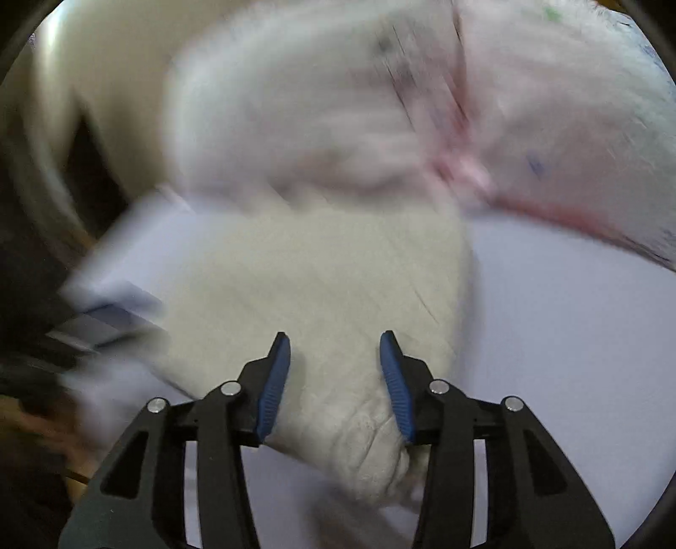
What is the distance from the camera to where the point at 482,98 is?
8.35 inches

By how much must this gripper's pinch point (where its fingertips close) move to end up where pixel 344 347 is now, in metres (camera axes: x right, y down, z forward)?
(0.003, 0.003, 0.014)

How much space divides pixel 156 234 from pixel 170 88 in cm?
43.6

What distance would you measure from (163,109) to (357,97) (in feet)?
2.188

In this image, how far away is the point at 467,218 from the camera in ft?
0.908

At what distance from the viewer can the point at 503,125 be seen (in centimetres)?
20.0

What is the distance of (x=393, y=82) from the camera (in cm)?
22.7

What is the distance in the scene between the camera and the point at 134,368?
0.217 meters

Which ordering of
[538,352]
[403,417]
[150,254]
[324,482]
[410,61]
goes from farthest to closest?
[150,254], [410,61], [538,352], [324,482], [403,417]

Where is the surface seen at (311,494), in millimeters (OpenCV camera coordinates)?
(-17, 142, 126)

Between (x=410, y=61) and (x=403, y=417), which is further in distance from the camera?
(x=410, y=61)

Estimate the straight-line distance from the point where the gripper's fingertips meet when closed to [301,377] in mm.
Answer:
26

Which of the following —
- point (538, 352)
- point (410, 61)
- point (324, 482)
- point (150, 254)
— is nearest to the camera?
point (324, 482)

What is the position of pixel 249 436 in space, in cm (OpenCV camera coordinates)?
(-2.5, 4.6, 6.3)

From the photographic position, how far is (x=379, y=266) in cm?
19.0

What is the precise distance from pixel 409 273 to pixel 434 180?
6.28 inches

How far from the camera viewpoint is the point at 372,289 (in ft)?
0.575

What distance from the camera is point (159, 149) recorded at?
0.639 m

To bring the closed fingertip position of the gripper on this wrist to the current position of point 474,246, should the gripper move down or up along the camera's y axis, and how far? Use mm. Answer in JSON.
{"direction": "up", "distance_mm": 68}

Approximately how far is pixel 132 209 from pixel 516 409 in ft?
3.769

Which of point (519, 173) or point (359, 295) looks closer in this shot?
point (359, 295)

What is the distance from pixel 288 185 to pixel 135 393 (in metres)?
0.321

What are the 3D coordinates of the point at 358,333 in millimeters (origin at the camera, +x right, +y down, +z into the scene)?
(12, 33, 150)

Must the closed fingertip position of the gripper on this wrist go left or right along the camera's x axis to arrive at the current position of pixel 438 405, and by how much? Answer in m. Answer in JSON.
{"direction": "right", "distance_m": 0.031}

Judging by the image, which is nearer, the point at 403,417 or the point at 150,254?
the point at 403,417

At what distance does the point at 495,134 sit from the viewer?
0.707ft

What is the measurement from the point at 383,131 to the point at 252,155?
18.0cm
